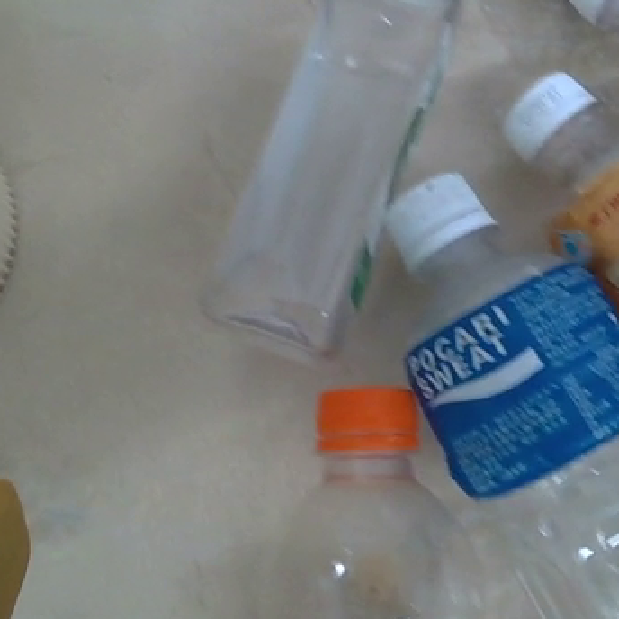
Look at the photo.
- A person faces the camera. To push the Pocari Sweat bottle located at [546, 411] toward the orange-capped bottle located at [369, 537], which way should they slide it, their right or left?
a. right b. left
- a
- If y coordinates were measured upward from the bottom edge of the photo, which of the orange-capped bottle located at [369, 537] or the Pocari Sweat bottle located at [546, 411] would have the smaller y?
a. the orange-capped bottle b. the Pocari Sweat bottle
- a
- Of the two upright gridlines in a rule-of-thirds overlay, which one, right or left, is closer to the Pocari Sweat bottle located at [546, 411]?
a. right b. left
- a
